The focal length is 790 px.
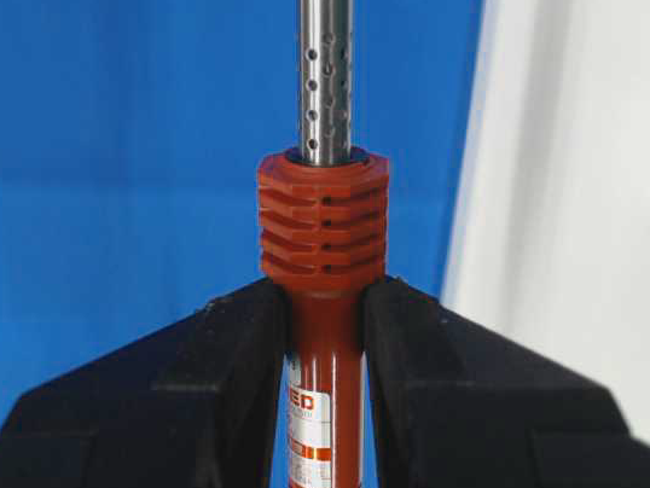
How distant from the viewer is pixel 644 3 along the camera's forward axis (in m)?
0.302

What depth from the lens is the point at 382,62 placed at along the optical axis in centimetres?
29.1

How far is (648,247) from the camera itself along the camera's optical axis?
0.343 m

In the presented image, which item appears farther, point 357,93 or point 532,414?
point 357,93

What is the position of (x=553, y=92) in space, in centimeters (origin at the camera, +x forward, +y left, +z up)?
(31.1, -9.1, 6.0)

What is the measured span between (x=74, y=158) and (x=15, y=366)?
0.294 ft

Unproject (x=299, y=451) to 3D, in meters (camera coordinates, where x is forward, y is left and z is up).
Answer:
(0.159, 0.005, -0.042)

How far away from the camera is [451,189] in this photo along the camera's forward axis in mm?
318

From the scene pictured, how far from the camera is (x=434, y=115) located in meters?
0.304

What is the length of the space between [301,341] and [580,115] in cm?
20.9

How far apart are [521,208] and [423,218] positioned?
0.042m

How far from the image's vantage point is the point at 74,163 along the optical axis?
284 millimetres

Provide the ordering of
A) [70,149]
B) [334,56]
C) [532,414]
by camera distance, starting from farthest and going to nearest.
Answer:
[70,149] > [334,56] > [532,414]

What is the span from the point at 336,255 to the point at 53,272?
7.40 inches

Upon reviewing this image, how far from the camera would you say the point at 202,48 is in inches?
10.87

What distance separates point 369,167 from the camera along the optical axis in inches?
5.71

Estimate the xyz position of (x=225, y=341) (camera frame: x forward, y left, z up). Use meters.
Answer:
(0.105, 0.013, -0.013)

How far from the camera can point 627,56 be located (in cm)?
31.0

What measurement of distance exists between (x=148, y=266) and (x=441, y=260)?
120 millimetres

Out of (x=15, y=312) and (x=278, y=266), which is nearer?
(x=278, y=266)

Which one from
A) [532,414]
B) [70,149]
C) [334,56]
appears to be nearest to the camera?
[532,414]

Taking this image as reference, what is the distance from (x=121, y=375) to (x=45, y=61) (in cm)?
20.8
